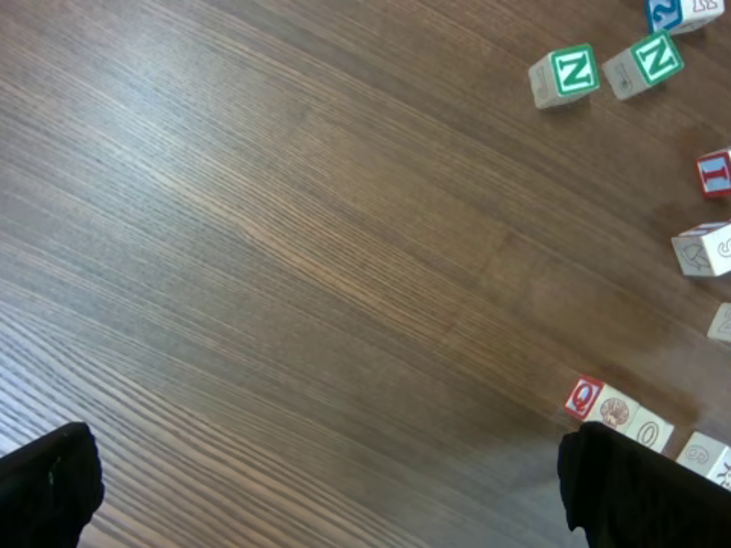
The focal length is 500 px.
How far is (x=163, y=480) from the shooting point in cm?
32.9

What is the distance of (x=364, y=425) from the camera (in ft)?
1.140

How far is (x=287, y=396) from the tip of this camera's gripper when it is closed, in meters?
0.254

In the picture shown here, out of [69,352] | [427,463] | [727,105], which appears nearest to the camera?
[69,352]

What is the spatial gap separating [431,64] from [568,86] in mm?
91

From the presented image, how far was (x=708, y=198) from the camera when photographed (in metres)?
0.380

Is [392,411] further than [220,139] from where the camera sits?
Yes

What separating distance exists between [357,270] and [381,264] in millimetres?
18

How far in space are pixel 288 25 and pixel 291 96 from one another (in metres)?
0.049

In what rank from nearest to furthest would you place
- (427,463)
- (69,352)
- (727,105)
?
(69,352)
(427,463)
(727,105)

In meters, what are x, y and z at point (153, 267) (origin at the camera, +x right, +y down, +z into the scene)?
(-0.143, -0.005, 0.324)

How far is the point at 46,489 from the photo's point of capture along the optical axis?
7.6 cm

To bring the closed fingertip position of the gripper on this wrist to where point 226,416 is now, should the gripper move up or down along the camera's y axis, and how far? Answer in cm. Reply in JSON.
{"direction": "down", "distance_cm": 6.4}

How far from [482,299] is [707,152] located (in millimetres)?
203

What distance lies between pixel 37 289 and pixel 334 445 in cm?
22.6

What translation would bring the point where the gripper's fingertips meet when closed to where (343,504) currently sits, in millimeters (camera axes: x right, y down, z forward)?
(-9, 129, 252)

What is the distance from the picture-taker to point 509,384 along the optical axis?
362 millimetres

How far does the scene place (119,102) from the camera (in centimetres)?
31.8

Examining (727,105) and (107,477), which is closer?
(107,477)

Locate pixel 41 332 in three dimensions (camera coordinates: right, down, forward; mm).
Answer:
(-215, 39, 315)

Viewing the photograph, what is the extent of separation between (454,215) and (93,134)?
0.821 ft

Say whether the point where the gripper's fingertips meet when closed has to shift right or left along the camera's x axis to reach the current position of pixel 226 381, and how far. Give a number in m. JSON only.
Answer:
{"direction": "left", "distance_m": 0.089}

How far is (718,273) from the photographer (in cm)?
35.0

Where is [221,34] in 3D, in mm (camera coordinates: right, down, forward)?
(-97, -161, 326)

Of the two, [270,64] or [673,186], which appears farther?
[673,186]

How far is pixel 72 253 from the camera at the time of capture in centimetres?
31.6

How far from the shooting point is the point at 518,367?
36.2 cm
